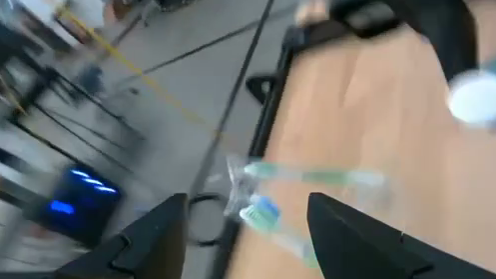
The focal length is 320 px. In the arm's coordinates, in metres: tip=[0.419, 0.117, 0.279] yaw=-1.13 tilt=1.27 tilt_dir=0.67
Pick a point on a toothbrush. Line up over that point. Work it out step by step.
Toothbrush: pixel (260, 214)
Spot straight below the gripper: below the picture
Gap right in the picture ≈ -0.055 m
Gap up in the picture ≈ 0.091 m
Picture right, in the arm's axes = (cos(yaw), sin(yaw)) = (cos(-1.13), sin(-1.13)) = (0.427, -0.904)
Picture up, in the arm's axes = (-sin(yaw), cos(yaw)) = (0.904, 0.427)
Move = gap right × picture right + gap up × picture up = -0.055 × (0.427, -0.904) + 0.091 × (0.904, 0.427) = (0.059, 0.089) m
Goal = tip + move = (0.419, 0.117) + (0.059, 0.089) = (0.478, 0.206) m
Length of the move = √(0.059² + 0.089²) = 0.107 m
Lined up before moving (within 0.02 m)? 0.107 ≥ 0.02, so no
